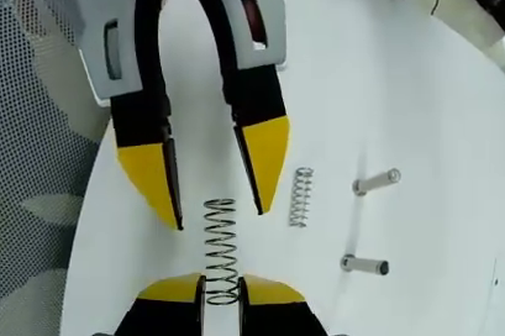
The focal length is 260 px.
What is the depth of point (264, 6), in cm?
9.4
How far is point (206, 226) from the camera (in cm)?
21.4
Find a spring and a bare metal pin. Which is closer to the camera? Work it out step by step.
Spring: at (303, 176), depth ~ 22.7 cm
Bare metal pin: at (388, 177), depth ~ 17.5 cm
Compare the depths: 17.5 < 22.7
Answer: bare metal pin
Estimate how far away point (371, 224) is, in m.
0.219
